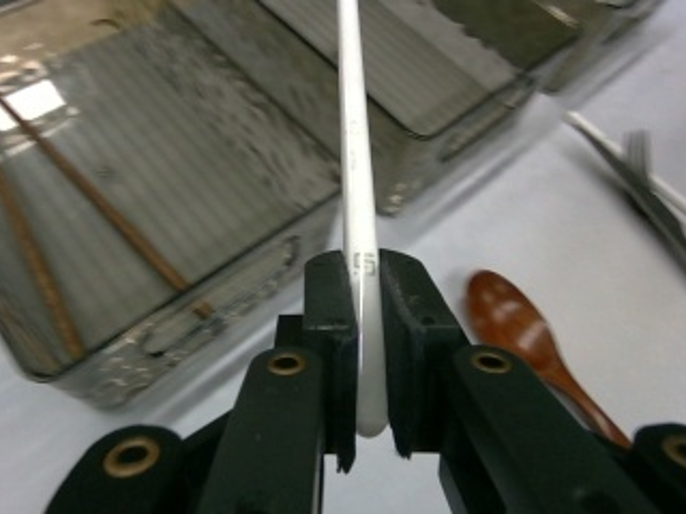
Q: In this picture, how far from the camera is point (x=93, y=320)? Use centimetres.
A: 23.9 cm.
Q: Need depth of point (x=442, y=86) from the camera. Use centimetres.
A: 36.0 cm.
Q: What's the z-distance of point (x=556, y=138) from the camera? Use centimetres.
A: 35.5 cm.
